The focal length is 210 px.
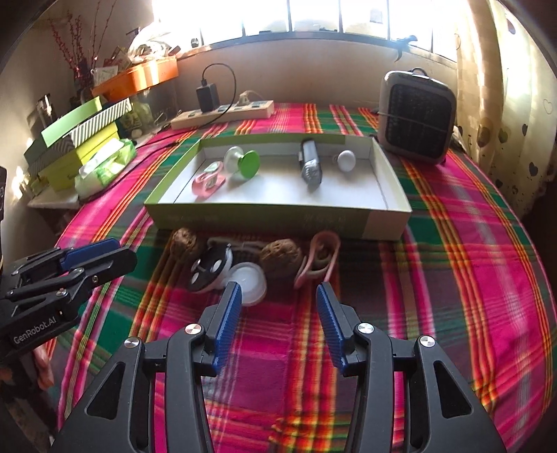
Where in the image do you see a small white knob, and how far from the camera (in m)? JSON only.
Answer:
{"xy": [346, 160], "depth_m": 0.232}

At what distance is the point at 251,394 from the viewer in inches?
4.08

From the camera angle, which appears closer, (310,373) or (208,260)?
(310,373)

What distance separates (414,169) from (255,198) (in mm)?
225

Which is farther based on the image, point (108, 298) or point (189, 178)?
point (189, 178)

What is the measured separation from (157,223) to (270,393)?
18.6 centimetres

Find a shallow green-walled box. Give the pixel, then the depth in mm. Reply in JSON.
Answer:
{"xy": [279, 218], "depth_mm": 168}

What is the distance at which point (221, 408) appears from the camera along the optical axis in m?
0.096

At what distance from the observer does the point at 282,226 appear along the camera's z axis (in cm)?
17.5

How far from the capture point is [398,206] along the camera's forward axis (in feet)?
0.557

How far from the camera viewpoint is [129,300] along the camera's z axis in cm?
15.1

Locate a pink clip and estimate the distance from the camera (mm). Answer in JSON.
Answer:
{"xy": [319, 260], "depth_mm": 152}

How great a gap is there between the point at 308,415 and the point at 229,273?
109mm

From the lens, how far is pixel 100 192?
289mm

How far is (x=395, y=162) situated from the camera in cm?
26.3

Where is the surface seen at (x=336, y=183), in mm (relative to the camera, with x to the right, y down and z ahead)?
(67, -57, 230)

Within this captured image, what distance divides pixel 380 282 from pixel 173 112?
0.733 m

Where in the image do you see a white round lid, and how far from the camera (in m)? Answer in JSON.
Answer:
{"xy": [248, 279], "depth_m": 0.141}

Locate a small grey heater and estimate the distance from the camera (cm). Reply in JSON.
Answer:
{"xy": [416, 131], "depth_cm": 22.9}

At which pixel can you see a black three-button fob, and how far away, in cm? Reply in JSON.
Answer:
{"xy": [209, 268], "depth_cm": 14.4}

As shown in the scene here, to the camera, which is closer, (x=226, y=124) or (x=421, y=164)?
(x=421, y=164)

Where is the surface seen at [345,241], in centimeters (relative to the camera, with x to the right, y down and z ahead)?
(5.9, 0.6, 17.7)

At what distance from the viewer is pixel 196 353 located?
0.067 metres
